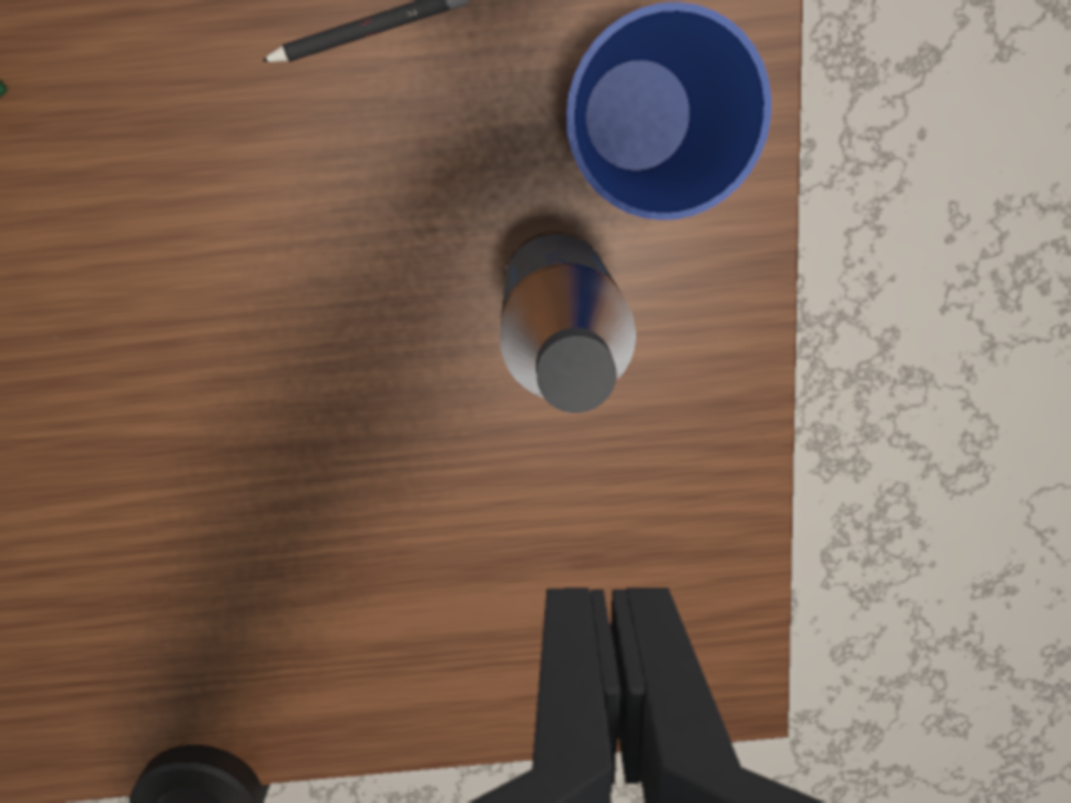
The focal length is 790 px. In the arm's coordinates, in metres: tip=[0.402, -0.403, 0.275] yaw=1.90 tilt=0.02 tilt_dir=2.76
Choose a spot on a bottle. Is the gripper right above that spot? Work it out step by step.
Bottle: at (564, 322)
Where the gripper would land: (544, 278)
Error right in the image ≈ 0.007 m
Error up in the image ≈ -0.012 m
Image right, in the arm's axes = (cos(yaw), sin(yaw)) = (cos(1.90), sin(1.90)) = (-0.323, 0.946)
Image up, in the arm's axes = (-sin(yaw), cos(yaw)) = (-0.946, -0.323)
Move = error right × image right + error up × image up = 0.007 × (-0.323, 0.946) + (-0.012) × (-0.946, -0.323) = (0.009, 0.010) m
New position = tip + move = (0.402, -0.403) + (0.009, 0.010) = (0.411, -0.393) m
Distance to move = √(0.009² + 0.010²) = 0.013 m
Lined up (within 0.02 m)? 0.013 < 0.02, so yes
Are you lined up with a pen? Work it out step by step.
Pen: at (362, 29)
Where the gripper would land: (544, 278)
Error right in the image ≈ -0.089 m
Error up in the image ≈ 0.107 m
Image right, in the arm's axes = (cos(yaw), sin(yaw)) = (cos(1.90), sin(1.90)) = (-0.323, 0.946)
Image up, in the arm's axes = (-sin(yaw), cos(yaw)) = (-0.946, -0.323)
Move = error right × image right + error up × image up = -0.089 × (-0.323, 0.946) + 0.107 × (-0.946, -0.323) = (-0.072, -0.119) m
New position = tip + move = (0.402, -0.403) + (-0.072, -0.119) = (0.330, -0.522) m
Distance to move = √((-0.072)² + (-0.119)²) = 0.139 m
Lined up (within 0.02 m)? 0.139 ≥ 0.02, so no
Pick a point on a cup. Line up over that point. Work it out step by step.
Cup: at (668, 111)
Where the gripper would land: (544, 278)
Error right in the image ≈ 0.070 m
Error up in the image ≈ 0.067 m
Image right, in the arm's axes = (cos(yaw), sin(yaw)) = (cos(1.90), sin(1.90)) = (-0.323, 0.946)
Image up, in the arm's axes = (-sin(yaw), cos(yaw)) = (-0.946, -0.323)
Move = error right × image right + error up × image up = 0.070 × (-0.323, 0.946) + 0.067 × (-0.946, -0.323) = (-0.086, 0.045) m
New position = tip + move = (0.402, -0.403) + (-0.086, 0.045) = (0.316, -0.358) m
Distance to move = √((-0.086)² + 0.045²) = 0.097 m
Lined up already (within 0.02 m)? 0.097 ≥ 0.02, so no
